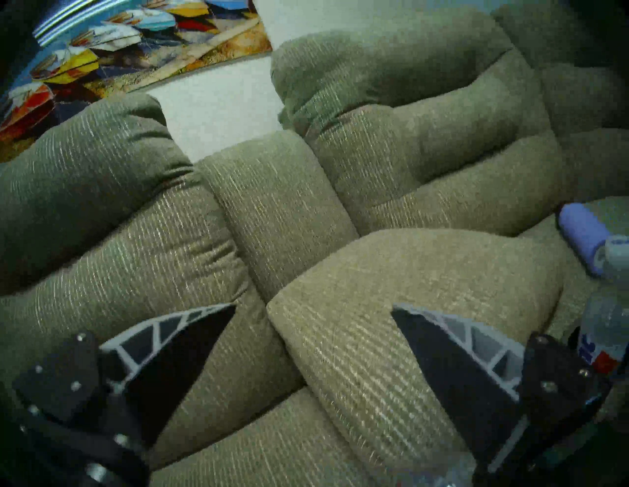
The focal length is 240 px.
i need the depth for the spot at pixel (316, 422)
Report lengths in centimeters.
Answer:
approximately 32.0 centimeters
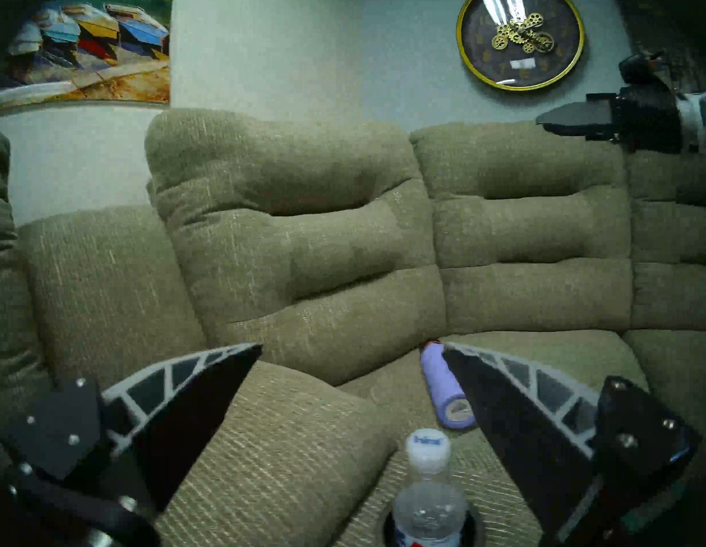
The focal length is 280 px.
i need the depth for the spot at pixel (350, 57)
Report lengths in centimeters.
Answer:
approximately 147.4 centimeters
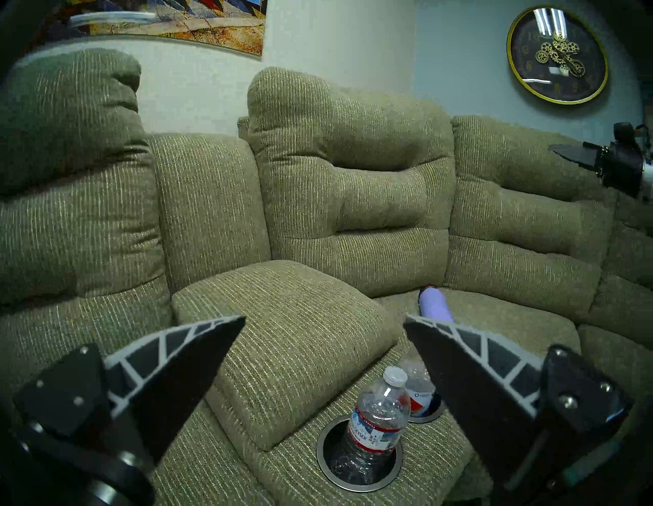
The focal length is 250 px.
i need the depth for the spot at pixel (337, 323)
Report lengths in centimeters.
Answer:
approximately 39.5 centimeters
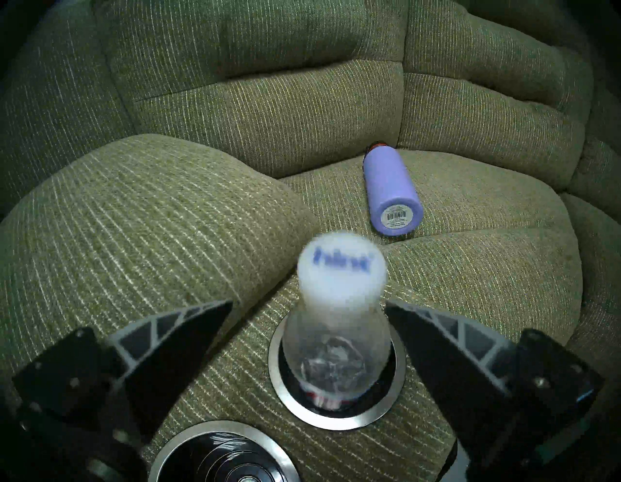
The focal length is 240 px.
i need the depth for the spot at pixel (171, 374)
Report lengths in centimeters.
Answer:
approximately 7.0 centimeters
